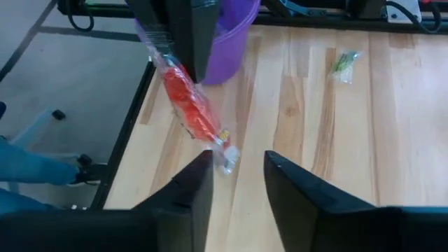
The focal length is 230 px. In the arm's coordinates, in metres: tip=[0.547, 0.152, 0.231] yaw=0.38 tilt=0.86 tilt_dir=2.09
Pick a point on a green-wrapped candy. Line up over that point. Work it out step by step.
Green-wrapped candy: at (344, 62)
Where the gripper would land: (255, 217)
Error right in the image ≈ 0.159 m
Error up in the image ≈ 0.231 m
Image right, in the arm's axes = (cos(yaw), sin(yaw)) = (cos(0.38), sin(0.38)) = (0.929, 0.371)
Image up, in the arm's axes = (-sin(yaw), cos(yaw)) = (-0.371, 0.929)
Move = error right × image right + error up × image up = 0.159 × (0.929, 0.371) + 0.231 × (-0.371, 0.929) = (0.062, 0.274) m
Goal = tip + move = (0.547, 0.152) + (0.062, 0.274) = (0.609, 0.426) m
Distance to move = √(0.062² + 0.274²) = 0.281 m
Lined up already (within 0.02 m)? 0.281 ≥ 0.02, so no
